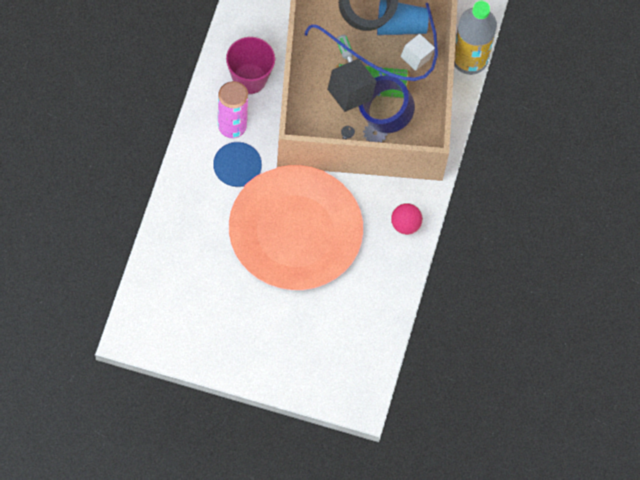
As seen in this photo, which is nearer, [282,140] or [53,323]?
[282,140]

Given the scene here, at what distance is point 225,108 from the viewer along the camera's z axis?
4.00 meters

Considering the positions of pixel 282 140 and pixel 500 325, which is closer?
pixel 282 140

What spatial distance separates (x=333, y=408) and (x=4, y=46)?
1536 millimetres

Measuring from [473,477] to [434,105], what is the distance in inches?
37.44

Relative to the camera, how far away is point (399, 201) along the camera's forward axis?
407.8 centimetres

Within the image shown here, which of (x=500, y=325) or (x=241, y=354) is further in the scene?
(x=500, y=325)

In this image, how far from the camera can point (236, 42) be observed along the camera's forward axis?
409.3 centimetres

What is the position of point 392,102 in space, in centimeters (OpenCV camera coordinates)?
(13.2, -25.1, 414.9)

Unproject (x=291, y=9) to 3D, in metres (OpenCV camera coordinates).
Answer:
(-0.051, -0.413, 4.080)

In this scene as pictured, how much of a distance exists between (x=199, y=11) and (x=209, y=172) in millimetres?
1117

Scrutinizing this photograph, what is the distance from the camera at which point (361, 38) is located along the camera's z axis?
4196 millimetres

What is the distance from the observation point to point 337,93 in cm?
402.7

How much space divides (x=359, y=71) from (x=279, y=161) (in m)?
0.22

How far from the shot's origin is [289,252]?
4.03 m

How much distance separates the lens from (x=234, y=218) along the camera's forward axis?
4.03 meters

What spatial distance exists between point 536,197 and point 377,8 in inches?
36.01

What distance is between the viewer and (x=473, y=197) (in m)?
4.98

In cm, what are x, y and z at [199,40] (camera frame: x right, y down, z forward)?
(-27.0, -44.7, 509.8)

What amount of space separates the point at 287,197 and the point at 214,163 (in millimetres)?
146

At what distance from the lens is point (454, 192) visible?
498.4 cm
